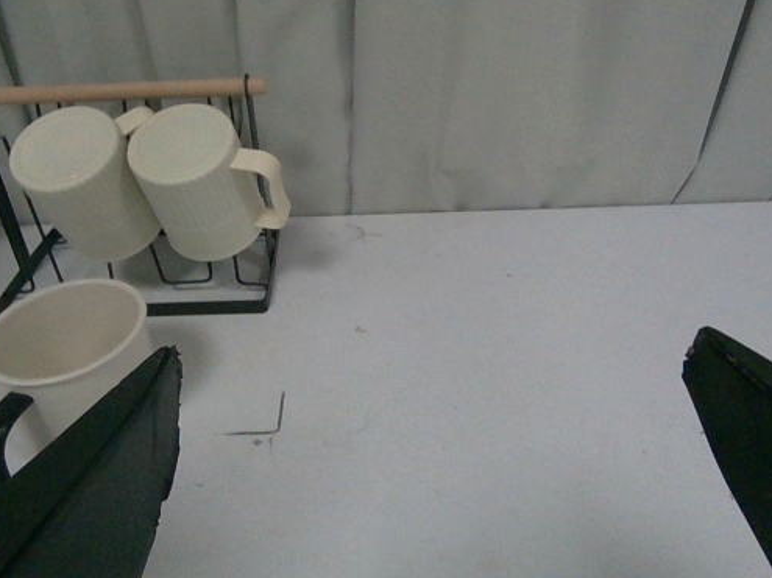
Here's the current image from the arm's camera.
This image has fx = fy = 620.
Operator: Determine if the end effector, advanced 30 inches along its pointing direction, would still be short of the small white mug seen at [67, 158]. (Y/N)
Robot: N
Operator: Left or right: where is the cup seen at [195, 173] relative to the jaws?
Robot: Pretty sure it's left.
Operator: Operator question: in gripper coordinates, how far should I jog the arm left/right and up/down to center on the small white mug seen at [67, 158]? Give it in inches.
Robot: Move the gripper 8.0 inches left and 4.2 inches down.
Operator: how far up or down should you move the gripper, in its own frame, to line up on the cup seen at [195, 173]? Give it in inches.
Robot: The gripper's vertical error to the cup seen at [195, 173], expressed in its own frame, is 4.4 inches down.
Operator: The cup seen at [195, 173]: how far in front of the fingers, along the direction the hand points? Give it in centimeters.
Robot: Approx. 28.9 centimeters.
